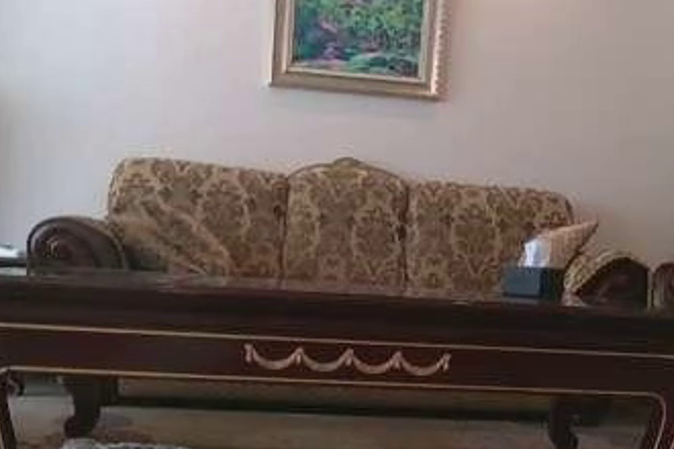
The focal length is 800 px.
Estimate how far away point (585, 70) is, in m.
3.87
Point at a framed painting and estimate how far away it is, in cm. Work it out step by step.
Location: (362, 15)
Opposite edges: (277, 14), (443, 28)
Apparent size = √((443 - 277)² + (28 - 14)²) = 167 px
Actual size ≈ 77.5 cm
Distance from the camera = focal length · actual size / apparent size = 800 · 77.5 / 167 = 371.3 cm
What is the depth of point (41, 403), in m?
2.82
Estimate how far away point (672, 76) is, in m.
3.93
